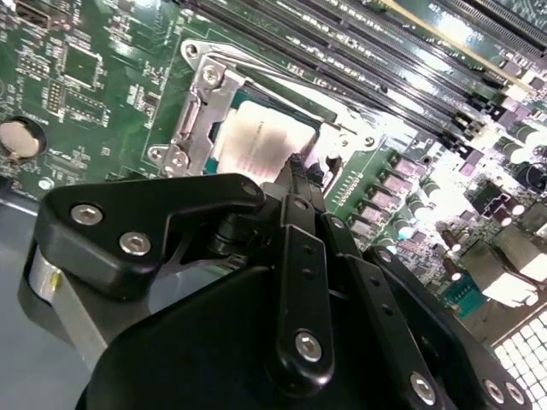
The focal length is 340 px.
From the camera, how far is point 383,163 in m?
0.175

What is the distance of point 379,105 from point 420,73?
0.022m

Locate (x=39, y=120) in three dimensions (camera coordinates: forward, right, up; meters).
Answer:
(0.172, -0.119, 0.042)

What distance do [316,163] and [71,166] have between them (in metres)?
0.133

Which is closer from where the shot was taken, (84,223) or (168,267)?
(84,223)

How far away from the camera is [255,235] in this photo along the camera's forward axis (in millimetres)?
110

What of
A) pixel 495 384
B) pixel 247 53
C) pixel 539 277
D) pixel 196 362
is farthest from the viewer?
pixel 539 277

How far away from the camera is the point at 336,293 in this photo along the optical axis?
93mm

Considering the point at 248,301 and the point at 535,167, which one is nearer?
the point at 248,301

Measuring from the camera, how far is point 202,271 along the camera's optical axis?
0.214 metres

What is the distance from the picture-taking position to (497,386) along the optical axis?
0.260 ft

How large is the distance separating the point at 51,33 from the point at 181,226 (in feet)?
0.416

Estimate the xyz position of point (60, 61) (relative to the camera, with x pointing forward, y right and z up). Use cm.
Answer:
(15.7, -9.9, 6.6)

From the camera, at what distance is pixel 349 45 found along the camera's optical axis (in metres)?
0.145

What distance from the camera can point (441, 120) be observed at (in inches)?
6.28

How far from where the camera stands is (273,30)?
0.143 meters

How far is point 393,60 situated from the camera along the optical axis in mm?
148

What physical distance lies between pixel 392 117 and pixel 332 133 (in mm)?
31

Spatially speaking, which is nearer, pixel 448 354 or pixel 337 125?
pixel 448 354

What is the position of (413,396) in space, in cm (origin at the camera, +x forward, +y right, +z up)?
(6.1, 2.6, -3.5)

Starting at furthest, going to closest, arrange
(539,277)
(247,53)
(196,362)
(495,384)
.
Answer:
(539,277)
(247,53)
(495,384)
(196,362)

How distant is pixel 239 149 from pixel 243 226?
0.224 feet

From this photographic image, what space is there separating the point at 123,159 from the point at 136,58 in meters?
0.053
